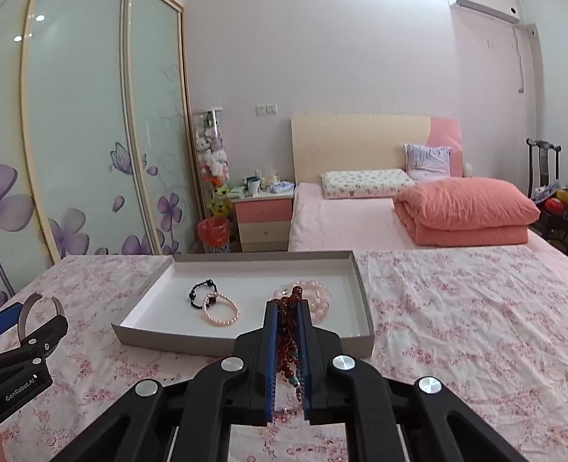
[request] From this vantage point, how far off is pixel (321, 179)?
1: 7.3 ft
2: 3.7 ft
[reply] 1: 7.3 ft
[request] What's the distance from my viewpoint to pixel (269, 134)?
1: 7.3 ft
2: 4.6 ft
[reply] 1: 7.3 ft
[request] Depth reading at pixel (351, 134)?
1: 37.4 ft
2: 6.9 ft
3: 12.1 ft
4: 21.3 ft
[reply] 2: 6.9 ft
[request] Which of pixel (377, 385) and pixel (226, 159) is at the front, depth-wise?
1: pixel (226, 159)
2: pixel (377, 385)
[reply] 2: pixel (377, 385)
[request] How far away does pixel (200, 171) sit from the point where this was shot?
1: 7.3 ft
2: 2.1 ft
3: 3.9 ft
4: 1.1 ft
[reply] 1: 7.3 ft
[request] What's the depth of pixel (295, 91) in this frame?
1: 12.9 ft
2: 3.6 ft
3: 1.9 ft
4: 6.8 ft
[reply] 4: 6.8 ft
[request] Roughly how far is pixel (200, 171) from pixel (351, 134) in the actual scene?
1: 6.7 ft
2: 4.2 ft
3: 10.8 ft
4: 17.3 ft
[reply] 2: 4.2 ft
